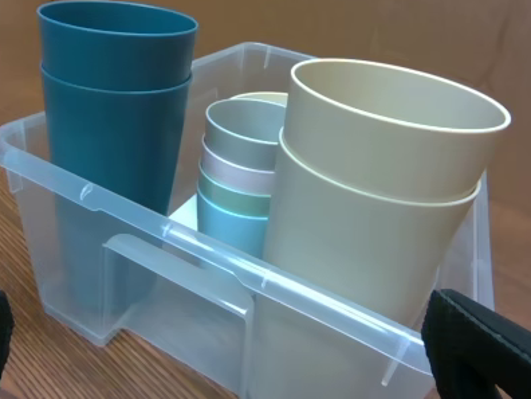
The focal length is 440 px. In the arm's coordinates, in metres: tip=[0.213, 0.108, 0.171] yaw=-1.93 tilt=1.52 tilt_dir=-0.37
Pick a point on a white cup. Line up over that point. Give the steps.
White cup: pixel (393, 129)
Spot straight below the gripper: below the picture
Error right in the picture ≈ 0.062 m
Error up in the picture ≈ 0.076 m
Picture right, in the arm's axes = (cos(yaw), sin(yaw)) = (cos(-1.93), sin(-1.93)) = (-0.352, -0.936)
Picture up, in the arm's axes = (-sin(yaw), cos(yaw)) = (0.936, -0.352)
Move = error right · picture right + error up · picture up = 0.062 · (-0.352, -0.936) + 0.076 · (0.936, -0.352) = (0.049, -0.085) m
Target = tip + move = (0.213, 0.108) + (0.049, -0.085) = (0.262, 0.023) m
Distance to move = √(0.049² + (-0.085)²) = 0.098 m
Lined up before the move (within 0.02 m)? 0.098 ≥ 0.02, so no
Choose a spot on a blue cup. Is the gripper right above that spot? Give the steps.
Blue cup: pixel (118, 45)
Spot straight below the gripper: below the picture
Error right in the picture ≈ -0.050 m
Error up in the picture ≈ 0.145 m
Picture right, in the arm's axes = (cos(yaw), sin(yaw)) = (cos(-1.93), sin(-1.93)) = (-0.352, -0.936)
Picture up, in the arm's axes = (-sin(yaw), cos(yaw)) = (0.936, -0.352)
Move = error right · picture right + error up · picture up = -0.050 · (-0.352, -0.936) + 0.145 · (0.936, -0.352) = (0.153, -0.004) m
Target = tip + move = (0.213, 0.108) + (0.153, -0.004) = (0.366, 0.104) m
Distance to move = √(0.153² + (-0.004)²) = 0.153 m
Lined up (within 0.02 m)? 0.153 ≥ 0.02, so no
